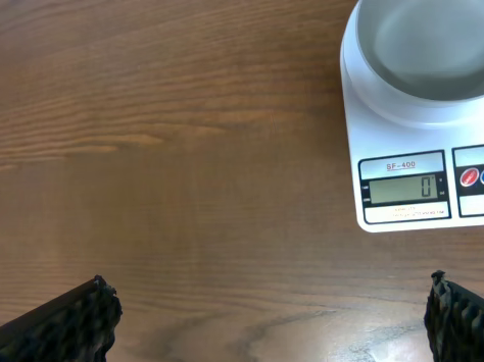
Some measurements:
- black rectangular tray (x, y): No black rectangular tray visible
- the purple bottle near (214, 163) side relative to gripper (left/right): Not in this picture
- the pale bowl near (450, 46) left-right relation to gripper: right
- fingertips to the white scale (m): 0.216
